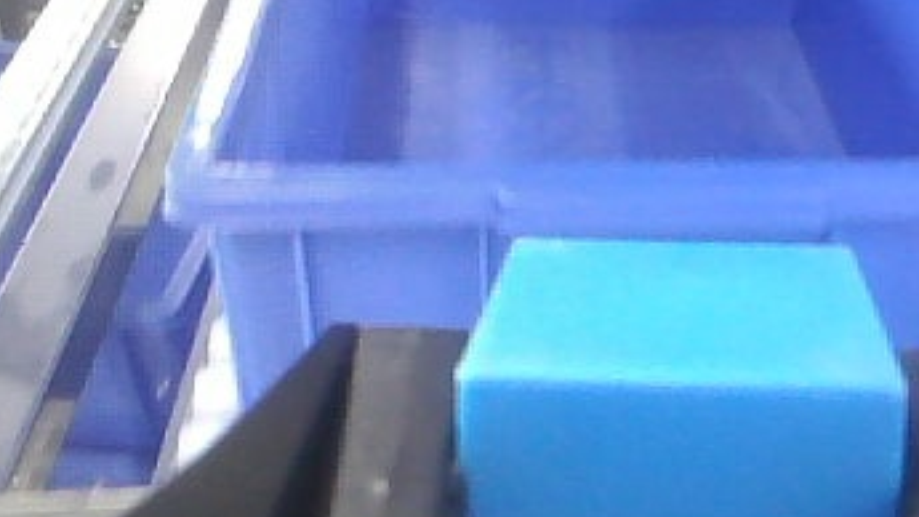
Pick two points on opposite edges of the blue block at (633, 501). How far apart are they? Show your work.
Physical size ≈ 3.3 cm
Opposite edges: (467, 496), (896, 510)
Apparent size = √((896 - 467)² + (510 - 496)²) = 429 px
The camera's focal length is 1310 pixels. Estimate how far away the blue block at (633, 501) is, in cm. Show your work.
Depth = focal length · physical size / apparent size = 1310 · 3.3 / 429 = 10.1 cm
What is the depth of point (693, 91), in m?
0.880
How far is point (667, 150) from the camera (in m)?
0.804
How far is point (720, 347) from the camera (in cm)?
10.1
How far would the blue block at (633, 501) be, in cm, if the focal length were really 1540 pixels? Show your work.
Depth = focal length · physical size / apparent size = 1540 · 3.3 / 429 = 11.8 cm
